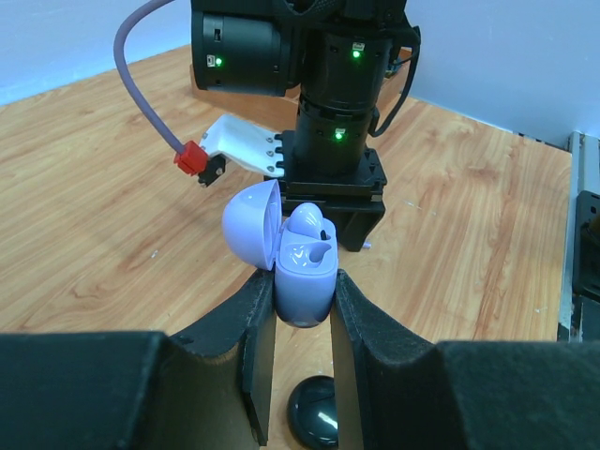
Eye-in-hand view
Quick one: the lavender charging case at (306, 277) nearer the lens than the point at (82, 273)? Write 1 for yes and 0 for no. 1
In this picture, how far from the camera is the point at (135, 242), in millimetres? Its depth is about 350 millimetres.
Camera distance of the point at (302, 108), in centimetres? Maybe 26.2 centimetres.
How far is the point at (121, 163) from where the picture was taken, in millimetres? Its depth is about 431 millimetres.
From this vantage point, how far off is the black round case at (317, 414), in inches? Estimated at 9.4 inches.
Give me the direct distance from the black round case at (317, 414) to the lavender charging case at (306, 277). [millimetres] Looks like 168 millimetres.
